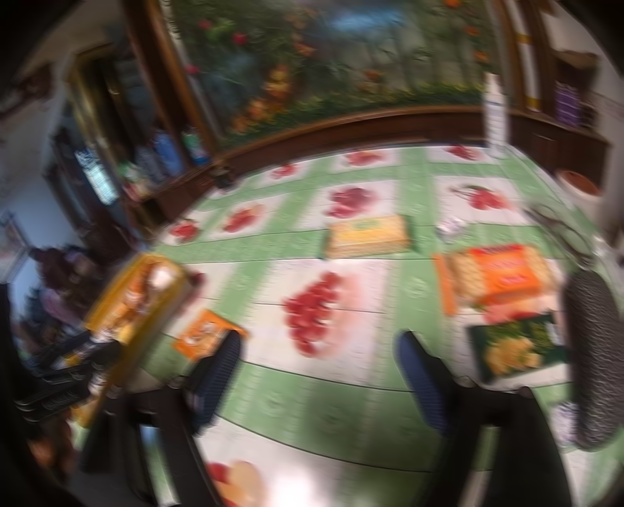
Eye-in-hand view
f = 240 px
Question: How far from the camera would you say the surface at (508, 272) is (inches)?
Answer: Approx. 6.2 inches.

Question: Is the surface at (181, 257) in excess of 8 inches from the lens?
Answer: Yep.

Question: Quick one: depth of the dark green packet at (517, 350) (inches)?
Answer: Approx. 4.8 inches.

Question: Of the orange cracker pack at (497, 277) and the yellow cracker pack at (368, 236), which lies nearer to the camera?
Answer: The orange cracker pack.

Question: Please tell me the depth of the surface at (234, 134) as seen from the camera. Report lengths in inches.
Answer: Approx. 48.8 inches.

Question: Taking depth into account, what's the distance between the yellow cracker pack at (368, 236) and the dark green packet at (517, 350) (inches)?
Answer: Approx. 7.2 inches.

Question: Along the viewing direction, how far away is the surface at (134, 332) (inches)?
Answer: Approx. 8.9 inches.

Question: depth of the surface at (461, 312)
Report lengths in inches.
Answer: Approx. 6.8 inches.

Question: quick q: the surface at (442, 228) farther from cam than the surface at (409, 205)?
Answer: Nope.

